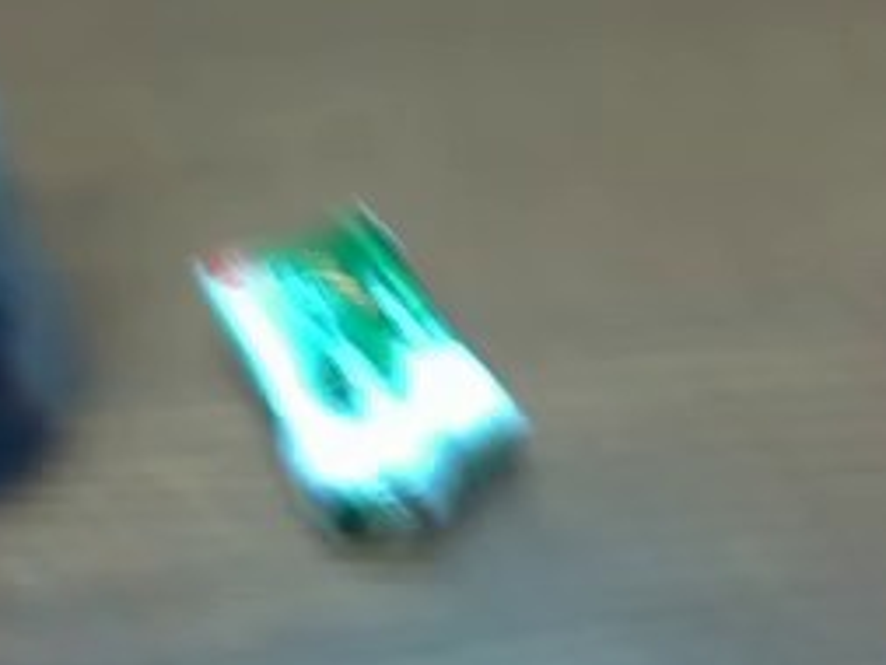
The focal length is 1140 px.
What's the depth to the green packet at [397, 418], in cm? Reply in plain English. The depth of the green packet at [397, 418] is 27.9 centimetres.
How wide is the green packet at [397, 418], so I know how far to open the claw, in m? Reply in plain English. Side to side, the width of the green packet at [397, 418] is about 0.051 metres.
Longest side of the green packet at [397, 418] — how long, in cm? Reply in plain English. The estimate for the length of the green packet at [397, 418] is 9.1 centimetres.
